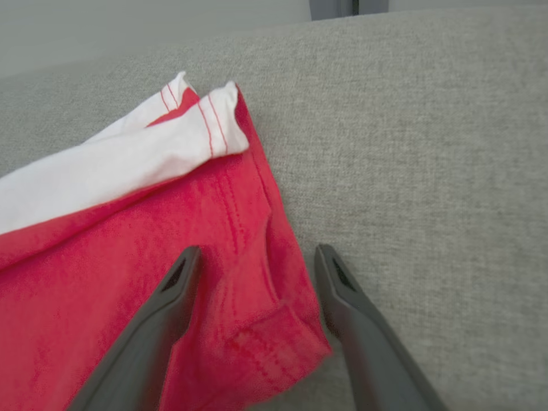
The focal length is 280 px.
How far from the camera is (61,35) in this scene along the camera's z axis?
568mm

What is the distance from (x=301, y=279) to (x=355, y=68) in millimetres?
99

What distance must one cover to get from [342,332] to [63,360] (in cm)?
10.4

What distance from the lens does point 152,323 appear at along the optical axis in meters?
0.068

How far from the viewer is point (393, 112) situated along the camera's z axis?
0.117 metres

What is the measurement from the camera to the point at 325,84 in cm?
13.3

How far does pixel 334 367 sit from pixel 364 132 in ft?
0.284

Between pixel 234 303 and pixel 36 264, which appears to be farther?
pixel 36 264

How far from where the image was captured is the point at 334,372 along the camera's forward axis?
0.083 metres

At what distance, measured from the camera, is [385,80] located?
0.126m

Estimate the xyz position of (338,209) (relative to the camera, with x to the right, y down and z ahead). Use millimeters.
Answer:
(23, 1, 105)

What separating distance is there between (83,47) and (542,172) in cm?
77.6

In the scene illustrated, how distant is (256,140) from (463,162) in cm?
7.7

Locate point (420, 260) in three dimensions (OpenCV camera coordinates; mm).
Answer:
(46, 18, 91)

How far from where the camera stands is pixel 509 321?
7.9 cm

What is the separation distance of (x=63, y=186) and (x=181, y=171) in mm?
56

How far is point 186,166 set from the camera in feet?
0.374

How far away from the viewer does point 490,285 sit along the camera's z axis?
84 mm

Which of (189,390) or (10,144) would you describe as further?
(10,144)

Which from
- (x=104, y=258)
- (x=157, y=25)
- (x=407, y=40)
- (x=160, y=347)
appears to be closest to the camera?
(x=160, y=347)

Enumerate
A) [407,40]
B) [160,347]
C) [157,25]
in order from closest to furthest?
[160,347], [407,40], [157,25]

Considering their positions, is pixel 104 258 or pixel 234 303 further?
pixel 104 258

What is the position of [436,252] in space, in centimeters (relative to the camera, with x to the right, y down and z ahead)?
(5.1, 1.5, 9.1)
